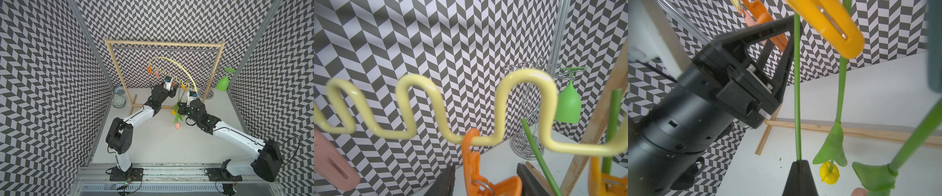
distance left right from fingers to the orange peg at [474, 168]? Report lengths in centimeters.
left by 0.5
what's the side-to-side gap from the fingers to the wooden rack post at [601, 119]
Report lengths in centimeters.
right by 22.9
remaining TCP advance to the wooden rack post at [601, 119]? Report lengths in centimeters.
11.1
